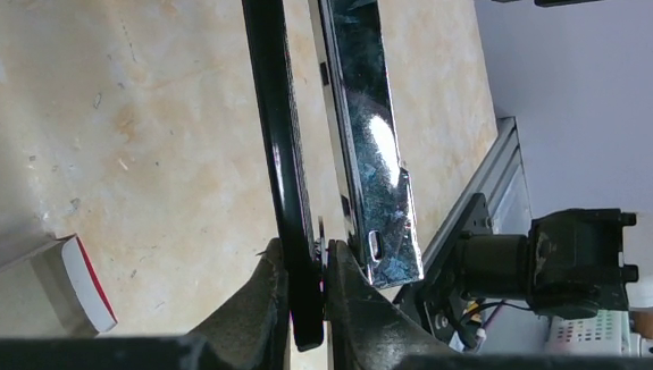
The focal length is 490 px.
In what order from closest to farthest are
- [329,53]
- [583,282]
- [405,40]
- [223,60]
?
1. [329,53]
2. [223,60]
3. [583,282]
4. [405,40]

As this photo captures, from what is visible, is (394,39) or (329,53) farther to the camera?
(394,39)

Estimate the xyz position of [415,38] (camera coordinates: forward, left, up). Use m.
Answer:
(0.451, -0.080, 0.134)

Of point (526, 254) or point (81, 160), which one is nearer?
point (81, 160)

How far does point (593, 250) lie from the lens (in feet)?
1.295

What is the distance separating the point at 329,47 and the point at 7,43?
4.74 inches

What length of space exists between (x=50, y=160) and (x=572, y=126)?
27.14 inches

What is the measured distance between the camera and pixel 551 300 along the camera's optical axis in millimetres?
408

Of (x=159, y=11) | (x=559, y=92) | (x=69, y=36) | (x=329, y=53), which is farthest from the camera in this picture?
(x=559, y=92)

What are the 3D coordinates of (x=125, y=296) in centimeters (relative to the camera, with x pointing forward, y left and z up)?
(19.7, 8.2, -4.6)

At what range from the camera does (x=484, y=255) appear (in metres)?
0.463

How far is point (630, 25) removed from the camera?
0.606m

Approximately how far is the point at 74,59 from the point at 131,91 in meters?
0.026

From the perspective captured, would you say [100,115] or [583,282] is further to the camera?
[583,282]

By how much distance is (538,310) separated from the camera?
42.1cm

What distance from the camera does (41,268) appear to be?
165mm

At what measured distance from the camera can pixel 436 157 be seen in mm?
480

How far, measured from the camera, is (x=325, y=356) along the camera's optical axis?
12.20 inches

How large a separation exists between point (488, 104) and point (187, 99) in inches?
19.23

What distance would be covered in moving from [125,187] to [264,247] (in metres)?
0.091

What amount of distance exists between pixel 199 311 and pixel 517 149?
625 mm

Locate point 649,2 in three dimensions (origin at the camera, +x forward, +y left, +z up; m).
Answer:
(0.587, -0.380, 0.215)

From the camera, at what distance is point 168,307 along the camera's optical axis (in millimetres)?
214
